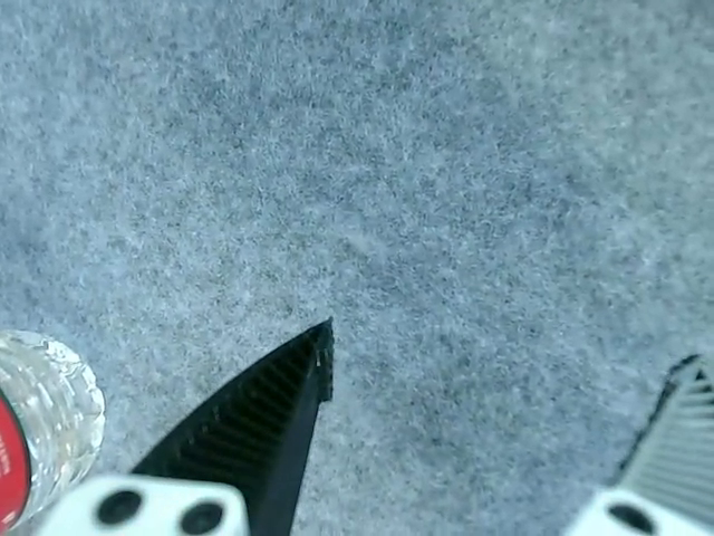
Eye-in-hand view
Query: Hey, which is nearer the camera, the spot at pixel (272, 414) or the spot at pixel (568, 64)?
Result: The spot at pixel (272, 414)
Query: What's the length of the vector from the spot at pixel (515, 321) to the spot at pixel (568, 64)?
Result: 8.3 cm
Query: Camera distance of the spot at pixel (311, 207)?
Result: 17.4 cm
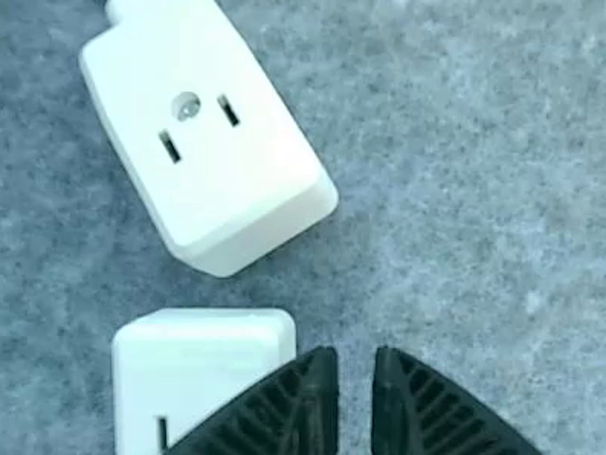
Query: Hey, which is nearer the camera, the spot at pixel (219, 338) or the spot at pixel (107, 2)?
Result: The spot at pixel (219, 338)
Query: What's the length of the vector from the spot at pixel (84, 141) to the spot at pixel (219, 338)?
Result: 5.8 cm
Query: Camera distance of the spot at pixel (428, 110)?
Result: 14.7 cm
